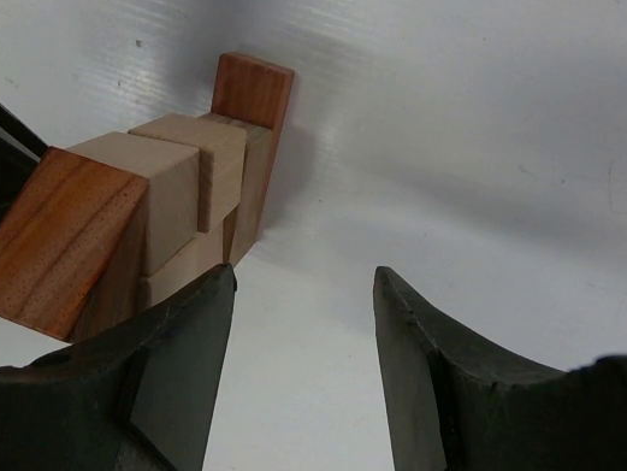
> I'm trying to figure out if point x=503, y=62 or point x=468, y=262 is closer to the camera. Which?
point x=503, y=62
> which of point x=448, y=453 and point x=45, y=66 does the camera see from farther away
point x=45, y=66
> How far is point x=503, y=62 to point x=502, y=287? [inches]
about 4.0 inches
